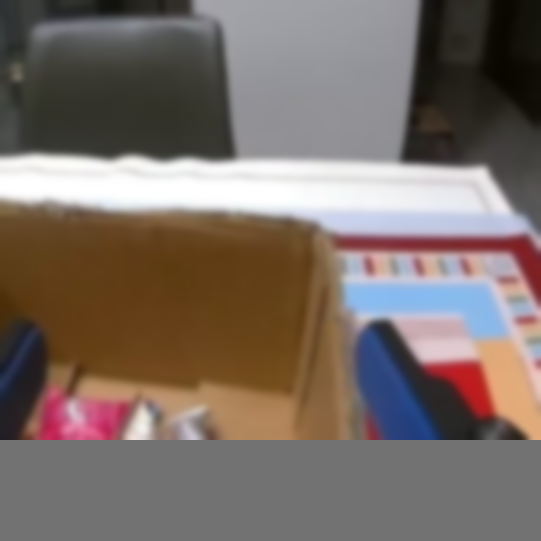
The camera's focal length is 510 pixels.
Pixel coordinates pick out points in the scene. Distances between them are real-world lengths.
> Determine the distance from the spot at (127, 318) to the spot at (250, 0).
1.067 meters
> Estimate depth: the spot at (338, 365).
0.190 meters
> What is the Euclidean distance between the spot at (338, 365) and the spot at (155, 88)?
0.717 meters
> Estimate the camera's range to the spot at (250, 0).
1.180 meters
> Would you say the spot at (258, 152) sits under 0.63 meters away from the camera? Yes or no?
No
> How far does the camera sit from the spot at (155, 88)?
0.816 meters
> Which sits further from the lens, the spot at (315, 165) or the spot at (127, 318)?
The spot at (315, 165)
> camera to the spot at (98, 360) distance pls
0.326 meters
